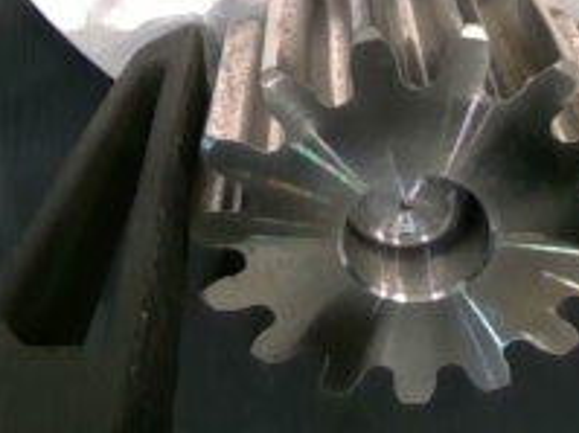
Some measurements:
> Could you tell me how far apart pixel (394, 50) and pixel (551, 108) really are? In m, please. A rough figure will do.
about 0.02 meters
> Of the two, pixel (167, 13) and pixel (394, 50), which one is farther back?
pixel (167, 13)
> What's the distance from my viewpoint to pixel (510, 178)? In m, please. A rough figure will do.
about 0.10 meters
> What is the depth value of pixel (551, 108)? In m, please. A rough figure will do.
about 0.10 meters
